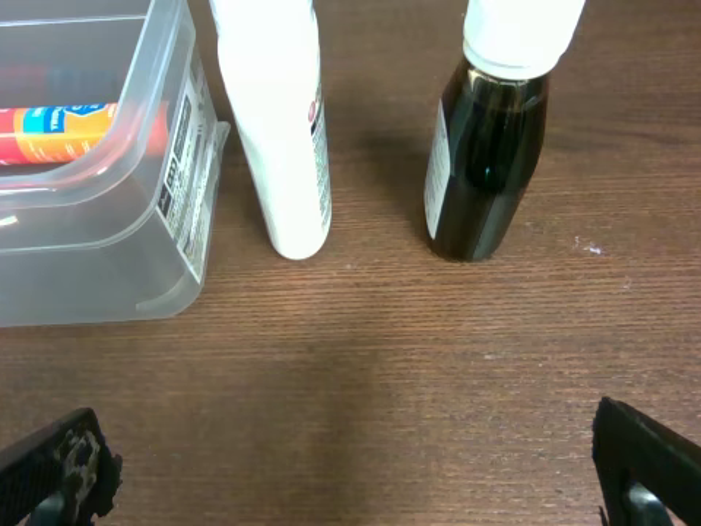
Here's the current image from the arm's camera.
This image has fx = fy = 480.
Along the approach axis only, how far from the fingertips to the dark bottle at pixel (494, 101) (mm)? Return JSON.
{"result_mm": 81}
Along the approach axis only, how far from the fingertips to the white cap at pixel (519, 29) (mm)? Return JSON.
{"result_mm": 69}
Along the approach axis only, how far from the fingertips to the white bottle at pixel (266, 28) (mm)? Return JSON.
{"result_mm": 69}
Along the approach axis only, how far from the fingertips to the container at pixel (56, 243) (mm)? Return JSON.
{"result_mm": 60}
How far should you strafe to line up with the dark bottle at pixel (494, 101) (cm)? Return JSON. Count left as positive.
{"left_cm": -5.0}
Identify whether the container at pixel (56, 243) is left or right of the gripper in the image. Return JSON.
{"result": "left"}
